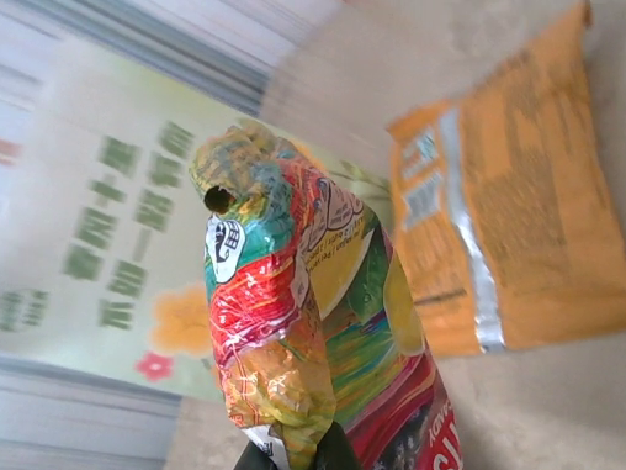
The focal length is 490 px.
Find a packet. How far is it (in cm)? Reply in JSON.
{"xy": [509, 239], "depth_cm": 25.5}
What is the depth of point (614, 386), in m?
0.22
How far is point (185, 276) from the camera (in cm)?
31.1
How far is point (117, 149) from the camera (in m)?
0.28
